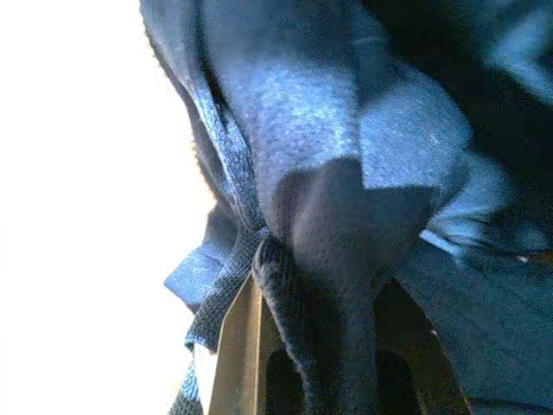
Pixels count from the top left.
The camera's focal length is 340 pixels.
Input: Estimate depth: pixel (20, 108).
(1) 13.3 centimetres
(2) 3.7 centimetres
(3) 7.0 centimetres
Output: (1) 13.3 centimetres
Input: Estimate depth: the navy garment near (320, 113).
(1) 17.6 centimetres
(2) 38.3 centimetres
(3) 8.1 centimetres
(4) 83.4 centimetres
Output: (3) 8.1 centimetres
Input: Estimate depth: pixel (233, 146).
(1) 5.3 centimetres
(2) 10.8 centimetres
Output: (2) 10.8 centimetres
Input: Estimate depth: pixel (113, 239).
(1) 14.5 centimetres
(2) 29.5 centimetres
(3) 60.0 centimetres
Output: (1) 14.5 centimetres
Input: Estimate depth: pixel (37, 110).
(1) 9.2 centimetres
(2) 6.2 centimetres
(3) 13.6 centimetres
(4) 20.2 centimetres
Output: (3) 13.6 centimetres
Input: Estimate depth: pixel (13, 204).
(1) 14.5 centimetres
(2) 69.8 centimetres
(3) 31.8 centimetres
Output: (1) 14.5 centimetres
